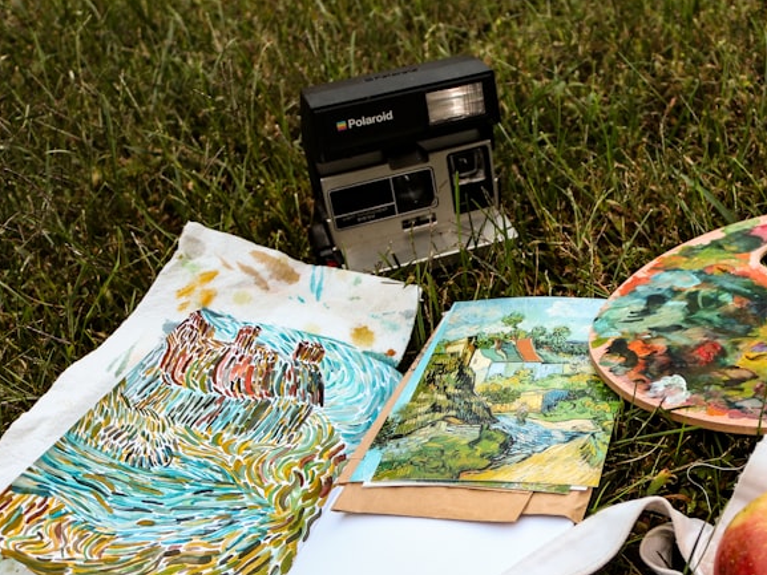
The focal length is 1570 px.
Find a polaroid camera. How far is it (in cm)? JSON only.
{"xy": [403, 164], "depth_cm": 94.7}
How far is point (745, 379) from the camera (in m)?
0.845
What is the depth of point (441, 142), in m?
0.955
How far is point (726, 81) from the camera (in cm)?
110.6
